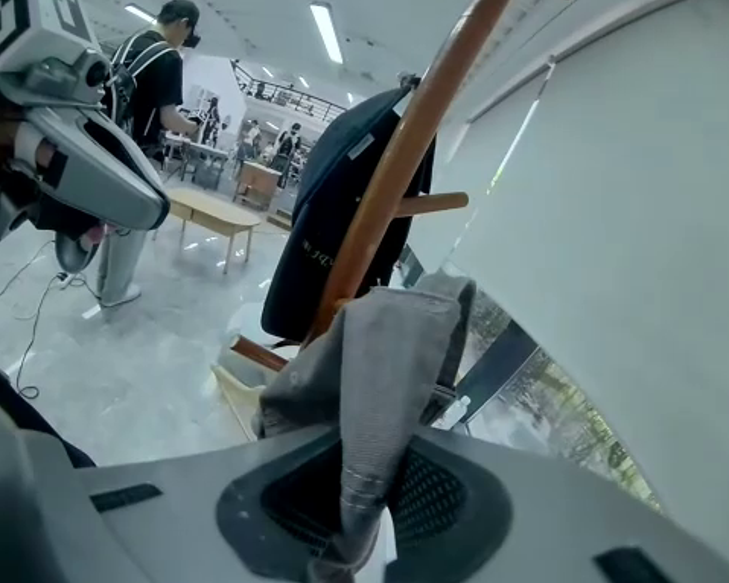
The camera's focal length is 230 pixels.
(1) Let me know the depth of point (x=242, y=241). No need to be exact. Don't use digits.
Solution: two hundred sixty-two centimetres
(2) I want to know how far the stand at (x=408, y=156) is from the camera. No need to be exact. Don't use digits.
Solution: eighteen centimetres
(3) How far away from the viewer does point (x=343, y=116) sit? No need to be exact. Don't use digits.
Solution: twenty centimetres
(4) Please tell me the depth of point (x=416, y=343) as seen from the camera. No need to be exact. Don't use digits.
Solution: nine centimetres
